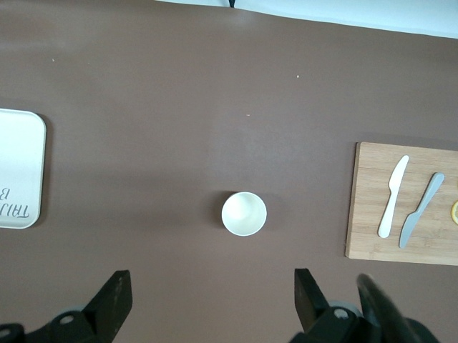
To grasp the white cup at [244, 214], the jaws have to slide right.
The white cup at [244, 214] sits fifty-five centimetres from the camera.
